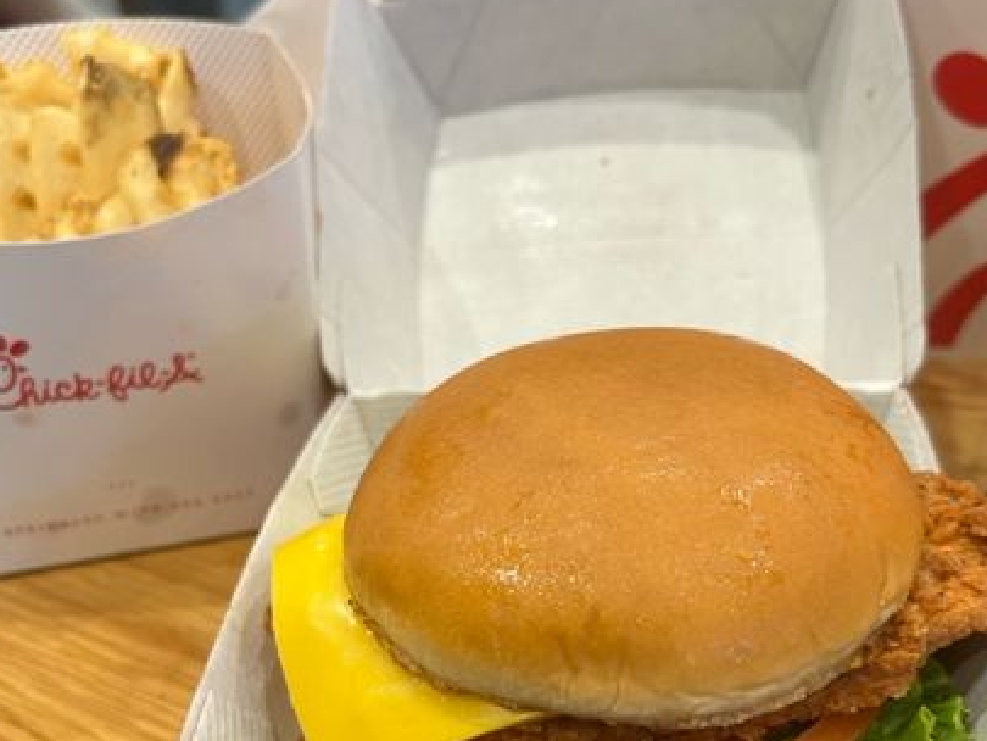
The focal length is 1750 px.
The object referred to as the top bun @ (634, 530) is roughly 9.6cm long.
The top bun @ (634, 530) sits 29.1cm from the camera.
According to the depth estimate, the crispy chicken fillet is 30.4cm from the camera.
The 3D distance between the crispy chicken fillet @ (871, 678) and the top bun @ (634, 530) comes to 5.1cm.
